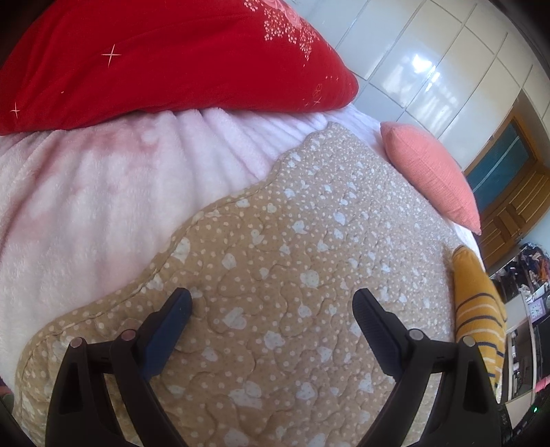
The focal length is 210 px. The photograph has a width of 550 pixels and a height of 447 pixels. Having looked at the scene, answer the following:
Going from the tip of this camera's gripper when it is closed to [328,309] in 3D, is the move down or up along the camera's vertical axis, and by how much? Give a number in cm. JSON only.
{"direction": "down", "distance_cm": 2.4}

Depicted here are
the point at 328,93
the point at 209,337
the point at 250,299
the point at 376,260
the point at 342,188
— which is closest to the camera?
the point at 209,337

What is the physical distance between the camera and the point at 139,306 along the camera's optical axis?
0.091m

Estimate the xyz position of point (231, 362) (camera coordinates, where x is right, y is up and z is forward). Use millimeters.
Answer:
(-22, -70, 95)

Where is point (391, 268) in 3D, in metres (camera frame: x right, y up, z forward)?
(0.139, -0.045, 0.216)

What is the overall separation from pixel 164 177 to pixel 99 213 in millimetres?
63

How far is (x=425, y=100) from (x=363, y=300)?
7.030 ft

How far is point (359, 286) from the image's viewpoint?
0.174 m

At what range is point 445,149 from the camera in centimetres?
42.8

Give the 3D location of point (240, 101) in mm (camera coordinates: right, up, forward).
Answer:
(-44, 176, 248)

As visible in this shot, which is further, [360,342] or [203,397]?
[360,342]

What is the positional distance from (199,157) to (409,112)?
2.065 metres

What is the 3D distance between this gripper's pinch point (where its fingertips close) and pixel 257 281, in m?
0.010

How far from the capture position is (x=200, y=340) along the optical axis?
0.096 meters

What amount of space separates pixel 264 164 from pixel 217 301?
150 millimetres

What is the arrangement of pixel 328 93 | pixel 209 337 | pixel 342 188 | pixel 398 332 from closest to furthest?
pixel 398 332 → pixel 209 337 → pixel 342 188 → pixel 328 93

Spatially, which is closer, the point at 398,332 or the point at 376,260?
the point at 398,332

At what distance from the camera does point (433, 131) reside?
4.528 ft

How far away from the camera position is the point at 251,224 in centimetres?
16.1

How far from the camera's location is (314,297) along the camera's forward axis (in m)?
0.145

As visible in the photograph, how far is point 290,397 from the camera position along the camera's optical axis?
93 mm

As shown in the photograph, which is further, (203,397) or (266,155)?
(266,155)

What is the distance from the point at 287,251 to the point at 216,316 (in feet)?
0.243

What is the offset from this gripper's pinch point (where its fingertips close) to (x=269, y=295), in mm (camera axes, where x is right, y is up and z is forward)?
(-2, -7, 1)

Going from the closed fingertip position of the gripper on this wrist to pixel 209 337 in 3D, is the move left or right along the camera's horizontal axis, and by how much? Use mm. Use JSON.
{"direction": "left", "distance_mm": 33}

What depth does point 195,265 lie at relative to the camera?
0.398 ft

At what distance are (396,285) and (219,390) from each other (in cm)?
20.7
